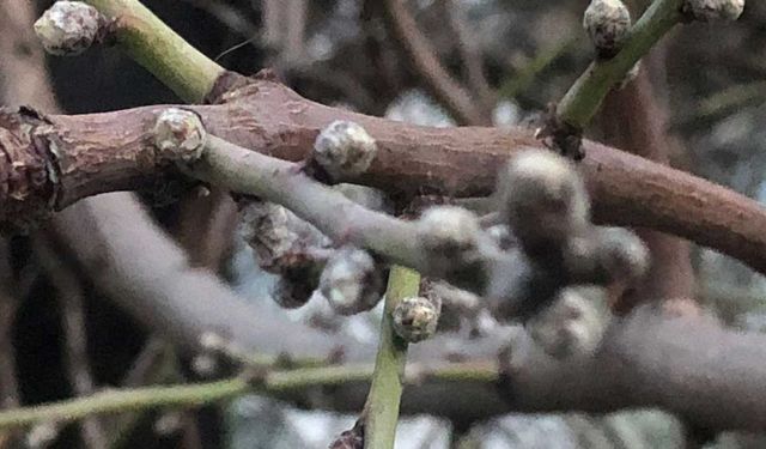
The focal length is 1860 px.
The width of the cluster of flower buds at (557, 254) is 8 mm.
The picture puts the cluster of flower buds at (557, 254) at a depth of 106 mm.
